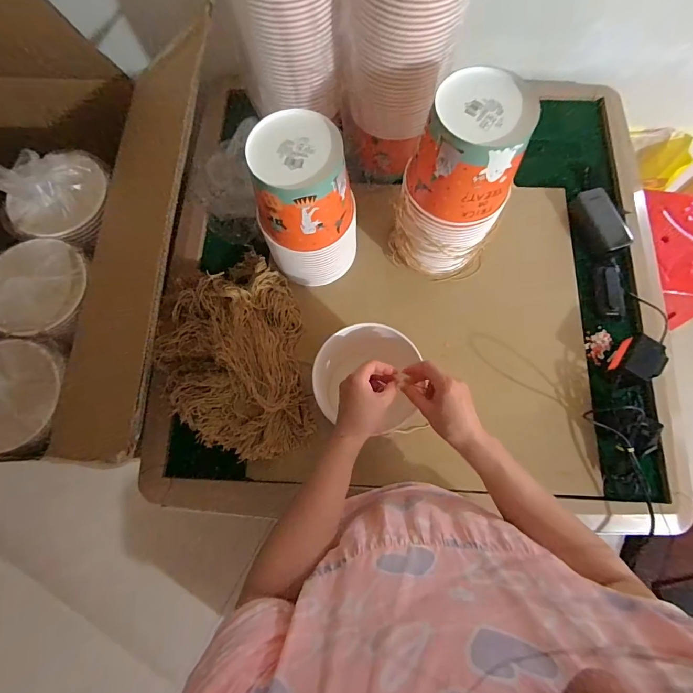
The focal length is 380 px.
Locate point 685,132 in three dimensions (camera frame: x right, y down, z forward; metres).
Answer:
(0.946, -0.596, 1.055)

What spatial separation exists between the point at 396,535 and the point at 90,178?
711 mm

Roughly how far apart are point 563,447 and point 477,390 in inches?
6.60

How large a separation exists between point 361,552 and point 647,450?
52.8 centimetres

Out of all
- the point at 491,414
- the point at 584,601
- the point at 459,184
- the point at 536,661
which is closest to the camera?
the point at 536,661

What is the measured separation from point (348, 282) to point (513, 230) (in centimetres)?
34.4

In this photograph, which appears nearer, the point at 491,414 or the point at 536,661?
the point at 536,661

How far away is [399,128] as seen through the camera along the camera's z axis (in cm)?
63.9

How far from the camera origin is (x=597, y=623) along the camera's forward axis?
0.901 feet

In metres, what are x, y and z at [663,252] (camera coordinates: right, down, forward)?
(0.780, -0.231, 0.930)

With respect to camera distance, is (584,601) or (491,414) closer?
(584,601)

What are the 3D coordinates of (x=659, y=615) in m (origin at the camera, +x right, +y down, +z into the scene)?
(0.233, 0.200, 0.282)

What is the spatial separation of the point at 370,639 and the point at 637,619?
0.197 m

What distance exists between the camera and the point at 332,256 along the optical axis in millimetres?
647

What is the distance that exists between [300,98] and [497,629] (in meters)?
0.726

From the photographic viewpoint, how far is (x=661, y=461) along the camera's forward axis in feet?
2.075

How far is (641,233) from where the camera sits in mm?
756

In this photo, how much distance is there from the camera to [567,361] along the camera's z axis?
27.04 inches

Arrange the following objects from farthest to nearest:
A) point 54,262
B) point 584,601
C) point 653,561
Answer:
point 653,561 → point 54,262 → point 584,601

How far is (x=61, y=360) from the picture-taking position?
0.553 m

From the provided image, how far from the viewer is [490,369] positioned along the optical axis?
707 millimetres

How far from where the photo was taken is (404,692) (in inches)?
9.10

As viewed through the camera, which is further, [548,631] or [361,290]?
[361,290]
